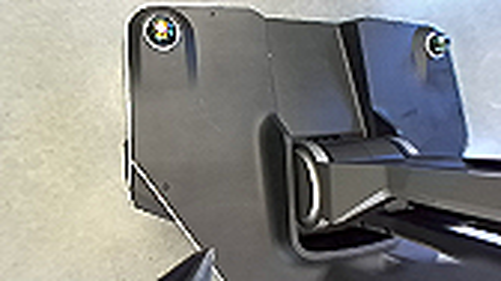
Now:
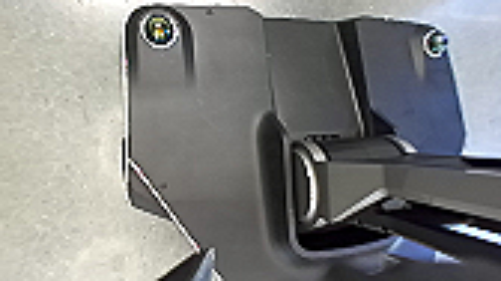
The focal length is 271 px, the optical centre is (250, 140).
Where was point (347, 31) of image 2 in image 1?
[349, 32]
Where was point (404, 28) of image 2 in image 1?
[406, 29]
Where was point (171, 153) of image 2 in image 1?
[174, 155]
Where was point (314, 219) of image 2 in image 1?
[317, 219]
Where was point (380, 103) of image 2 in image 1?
[382, 104]
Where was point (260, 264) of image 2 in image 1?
[263, 265]
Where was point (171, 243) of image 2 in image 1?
[174, 244]
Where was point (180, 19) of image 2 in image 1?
[183, 21]
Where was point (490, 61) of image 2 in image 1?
[494, 61]
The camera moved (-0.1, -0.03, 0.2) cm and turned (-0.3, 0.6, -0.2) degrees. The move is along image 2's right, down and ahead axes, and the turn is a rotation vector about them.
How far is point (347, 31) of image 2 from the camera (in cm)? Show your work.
In image 1: (349, 32)
Lens distortion: small
Corrected for the turn = (349, 32) rotated by (0.3, -0.6, 0.2) degrees = (346, 31)
Disparity in x = 346 - 347 = -1 px, too small to triangulate
Depth by eye ≈ 55.2 cm
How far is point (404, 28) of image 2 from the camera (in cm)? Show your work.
In image 1: (406, 29)
Lens distortion: small
Corrected for the turn = (406, 29) rotated by (0.3, -0.6, 0.2) degrees = (403, 29)
Disparity in x = 403 - 404 = -1 px, too small to triangulate
Depth by eye ≈ 56.3 cm
